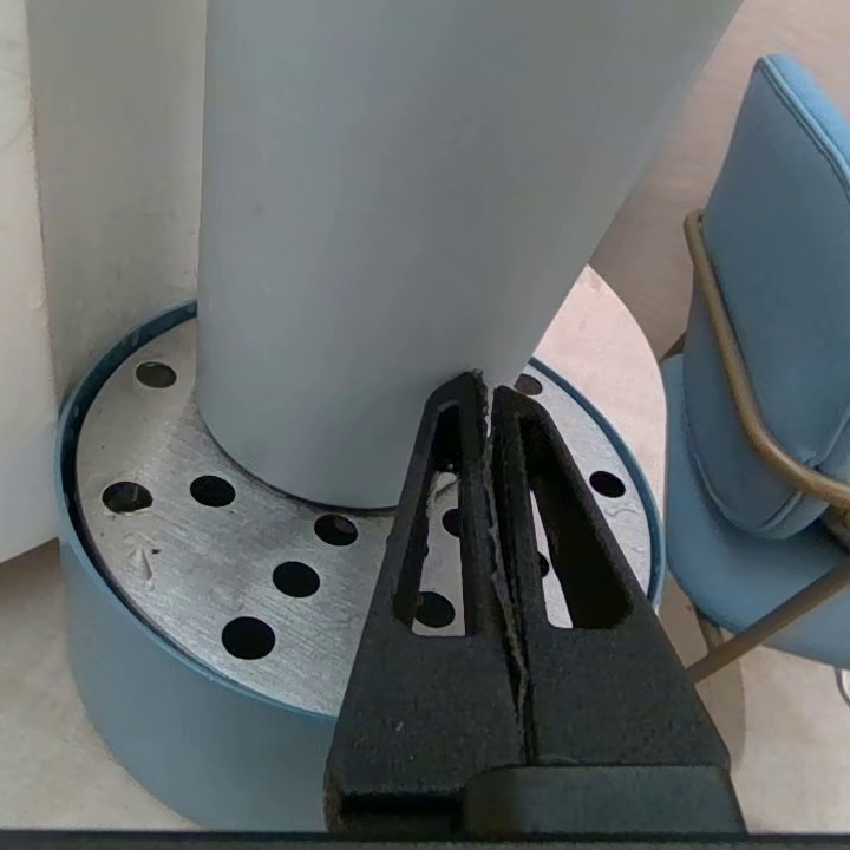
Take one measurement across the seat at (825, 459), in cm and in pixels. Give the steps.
True span ~ 50.8 cm
Opposite edges: (823, 662), (830, 103)
Apparent span = sqrt((830 - 823)**2 + (662 - 103)**2) = 559 px
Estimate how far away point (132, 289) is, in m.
0.175
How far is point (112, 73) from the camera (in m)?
0.136
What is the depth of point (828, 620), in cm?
72.5
